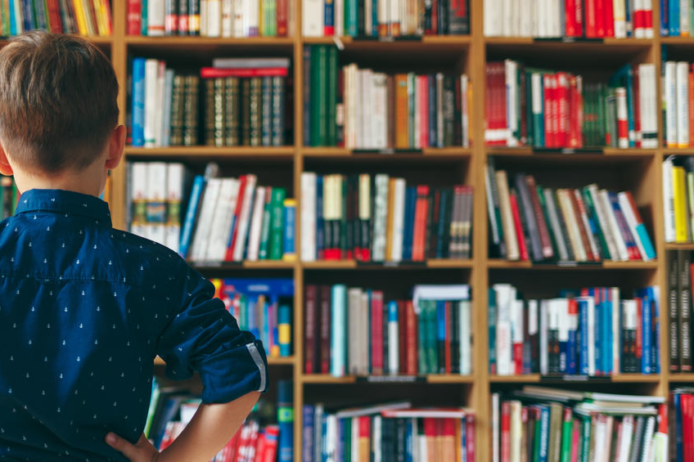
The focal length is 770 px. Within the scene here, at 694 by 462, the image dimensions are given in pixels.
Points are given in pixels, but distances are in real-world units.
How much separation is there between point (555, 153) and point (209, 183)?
1176 millimetres

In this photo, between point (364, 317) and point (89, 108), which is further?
point (364, 317)

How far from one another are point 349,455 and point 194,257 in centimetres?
84

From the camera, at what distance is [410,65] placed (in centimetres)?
300

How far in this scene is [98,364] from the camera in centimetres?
85

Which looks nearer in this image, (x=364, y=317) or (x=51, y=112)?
(x=51, y=112)

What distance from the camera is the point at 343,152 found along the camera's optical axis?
8.56ft

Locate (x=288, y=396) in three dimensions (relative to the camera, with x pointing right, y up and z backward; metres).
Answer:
(-0.20, -0.55, -2.55)

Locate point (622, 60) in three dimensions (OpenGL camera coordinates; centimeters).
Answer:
(101, 63, -297)

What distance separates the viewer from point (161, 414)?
99.4 inches

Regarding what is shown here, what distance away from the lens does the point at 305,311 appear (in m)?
2.57

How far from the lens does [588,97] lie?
2758 mm

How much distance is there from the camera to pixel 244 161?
2.78m

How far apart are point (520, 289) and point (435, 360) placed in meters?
0.57

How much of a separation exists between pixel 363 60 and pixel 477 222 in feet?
2.54

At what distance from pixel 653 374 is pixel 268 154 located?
1.47 meters

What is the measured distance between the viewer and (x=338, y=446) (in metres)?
2.53

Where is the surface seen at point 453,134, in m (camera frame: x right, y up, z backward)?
(0.36, 0.33, -2.69)

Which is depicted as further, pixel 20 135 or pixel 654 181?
pixel 654 181

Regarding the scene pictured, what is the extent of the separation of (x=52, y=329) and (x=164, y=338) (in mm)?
139

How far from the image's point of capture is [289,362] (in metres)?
2.53
